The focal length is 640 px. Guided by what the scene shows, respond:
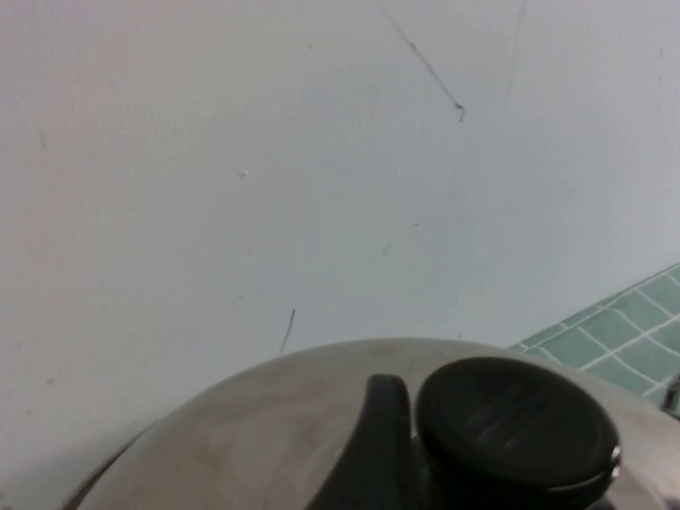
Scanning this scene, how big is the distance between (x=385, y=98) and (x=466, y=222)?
0.102 metres

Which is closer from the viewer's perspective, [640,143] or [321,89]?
[321,89]

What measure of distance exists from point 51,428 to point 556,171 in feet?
1.040

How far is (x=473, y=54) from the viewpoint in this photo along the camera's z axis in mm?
331

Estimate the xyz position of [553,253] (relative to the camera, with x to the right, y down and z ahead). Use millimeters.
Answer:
(147, -7, 438)

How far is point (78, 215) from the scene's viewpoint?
0.816ft

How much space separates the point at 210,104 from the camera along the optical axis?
0.864 feet

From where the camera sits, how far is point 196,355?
1.004 ft

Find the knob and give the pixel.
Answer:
(517,430)

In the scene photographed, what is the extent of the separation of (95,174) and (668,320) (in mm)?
505

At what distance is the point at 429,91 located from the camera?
325 millimetres

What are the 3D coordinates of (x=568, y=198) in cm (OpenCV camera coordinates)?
(15.3, -4.3, 42.3)

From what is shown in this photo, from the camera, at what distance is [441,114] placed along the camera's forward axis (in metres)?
0.335

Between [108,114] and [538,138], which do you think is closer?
[108,114]

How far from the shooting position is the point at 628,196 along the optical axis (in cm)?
45.8

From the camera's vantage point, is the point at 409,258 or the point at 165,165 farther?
the point at 409,258

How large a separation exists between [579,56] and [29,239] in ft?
1.010

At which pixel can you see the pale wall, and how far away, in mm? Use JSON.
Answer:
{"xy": [267, 159], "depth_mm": 288}

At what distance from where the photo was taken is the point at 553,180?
0.406 metres
